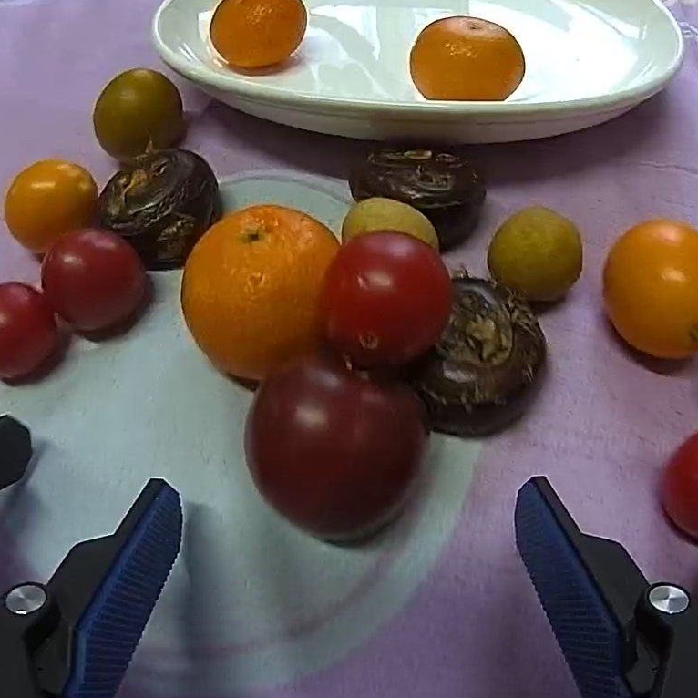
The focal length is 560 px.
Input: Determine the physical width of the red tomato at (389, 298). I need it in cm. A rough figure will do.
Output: around 3 cm
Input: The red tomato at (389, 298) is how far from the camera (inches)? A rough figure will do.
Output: around 4 in
